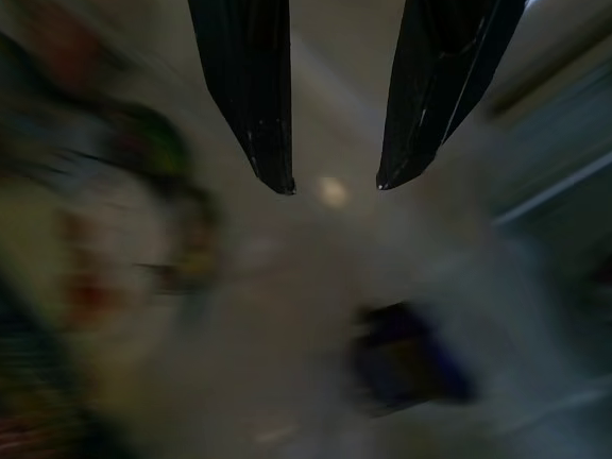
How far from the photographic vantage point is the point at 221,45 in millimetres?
71

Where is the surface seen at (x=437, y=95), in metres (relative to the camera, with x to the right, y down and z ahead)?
(0.024, -0.024, 0.077)

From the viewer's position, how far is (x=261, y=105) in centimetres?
7.8

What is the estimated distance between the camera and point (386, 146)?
0.104m

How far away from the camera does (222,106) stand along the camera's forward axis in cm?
8.0

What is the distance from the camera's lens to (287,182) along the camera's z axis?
10.7 centimetres

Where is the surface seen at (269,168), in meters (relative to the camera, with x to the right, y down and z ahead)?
(-0.008, -0.014, 0.097)

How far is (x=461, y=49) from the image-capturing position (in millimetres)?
71

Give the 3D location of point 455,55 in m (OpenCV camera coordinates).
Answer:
(0.025, -0.029, 0.071)

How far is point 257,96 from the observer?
76 millimetres

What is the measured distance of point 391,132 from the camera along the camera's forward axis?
9.7cm

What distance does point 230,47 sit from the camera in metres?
0.071
